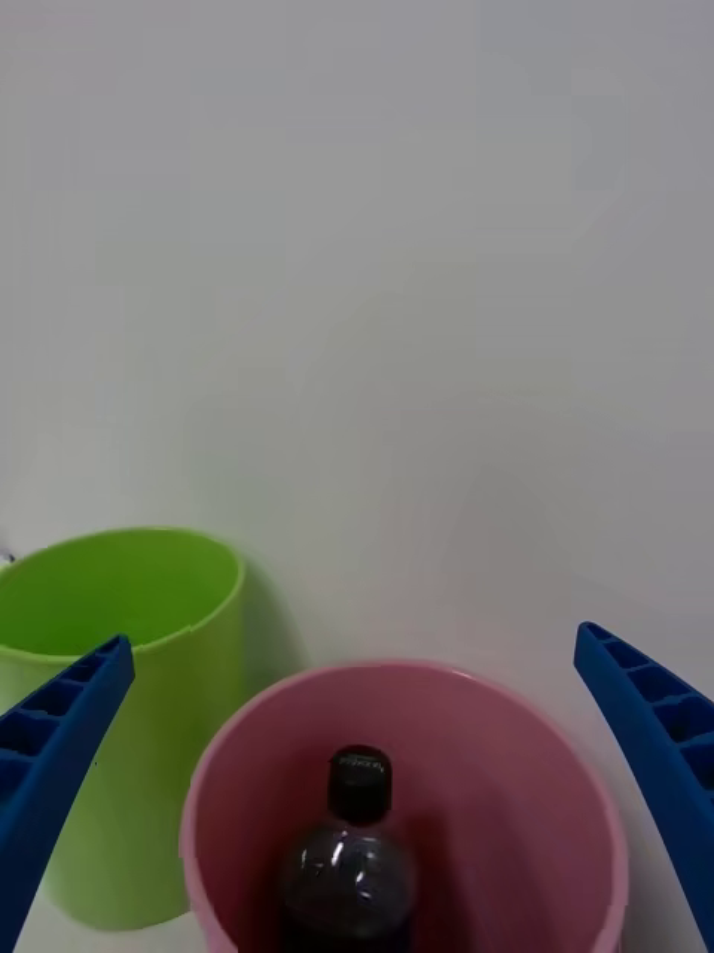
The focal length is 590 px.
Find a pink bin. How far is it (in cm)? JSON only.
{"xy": [499, 825], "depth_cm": 28.8}
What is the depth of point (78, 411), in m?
0.57
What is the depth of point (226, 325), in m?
0.39
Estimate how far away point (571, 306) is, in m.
0.23
